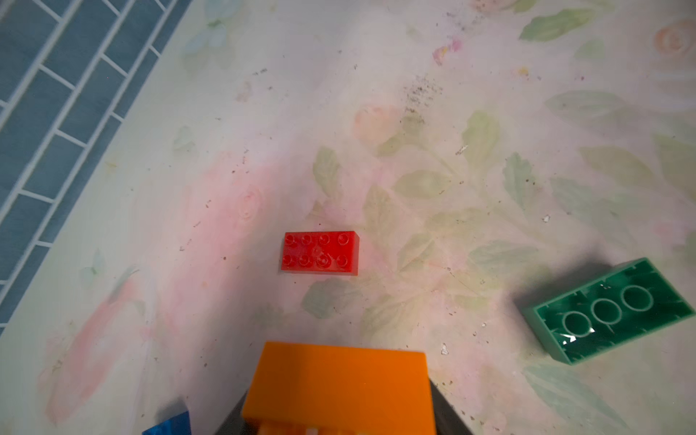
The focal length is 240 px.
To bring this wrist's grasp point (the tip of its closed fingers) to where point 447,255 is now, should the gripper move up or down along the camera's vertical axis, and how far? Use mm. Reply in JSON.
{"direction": "up", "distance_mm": 34}

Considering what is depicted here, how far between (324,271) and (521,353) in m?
0.142

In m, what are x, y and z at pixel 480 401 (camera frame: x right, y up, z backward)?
(0.091, -0.102, -0.158)

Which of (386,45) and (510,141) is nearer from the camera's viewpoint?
(510,141)

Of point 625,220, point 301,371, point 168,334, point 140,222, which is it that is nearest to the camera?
point 301,371

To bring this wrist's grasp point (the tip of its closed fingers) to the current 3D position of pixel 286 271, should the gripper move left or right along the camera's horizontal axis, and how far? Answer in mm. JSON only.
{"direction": "left", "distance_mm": 49}

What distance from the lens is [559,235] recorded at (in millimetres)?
169

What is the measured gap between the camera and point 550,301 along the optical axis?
0.479 feet

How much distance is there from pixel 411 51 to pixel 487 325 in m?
0.245

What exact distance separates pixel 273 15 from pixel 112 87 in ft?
0.880

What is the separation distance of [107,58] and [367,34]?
1.250 feet

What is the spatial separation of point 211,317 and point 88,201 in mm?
287

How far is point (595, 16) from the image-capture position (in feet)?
0.657

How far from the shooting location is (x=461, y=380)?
0.164 m

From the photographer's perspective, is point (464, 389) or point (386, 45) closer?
point (464, 389)

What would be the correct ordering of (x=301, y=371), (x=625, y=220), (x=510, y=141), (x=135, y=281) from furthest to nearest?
1. (x=135, y=281)
2. (x=510, y=141)
3. (x=625, y=220)
4. (x=301, y=371)

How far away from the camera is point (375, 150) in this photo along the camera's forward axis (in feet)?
0.748

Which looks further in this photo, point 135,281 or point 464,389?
point 135,281

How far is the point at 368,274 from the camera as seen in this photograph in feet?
0.659

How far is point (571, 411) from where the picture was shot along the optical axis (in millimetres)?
144

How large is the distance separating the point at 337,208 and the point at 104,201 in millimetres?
342

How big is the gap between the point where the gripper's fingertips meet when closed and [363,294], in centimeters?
10.4

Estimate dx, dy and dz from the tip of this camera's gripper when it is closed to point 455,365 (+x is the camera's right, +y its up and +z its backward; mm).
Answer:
(79, -35, -72)

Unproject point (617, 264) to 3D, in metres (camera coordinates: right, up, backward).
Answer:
(0.177, -0.018, -0.155)

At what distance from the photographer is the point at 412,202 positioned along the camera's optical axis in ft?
0.673

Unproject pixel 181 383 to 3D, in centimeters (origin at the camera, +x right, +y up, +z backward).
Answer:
(-14.8, -13.1, -22.8)

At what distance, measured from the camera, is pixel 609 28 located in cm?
19.4
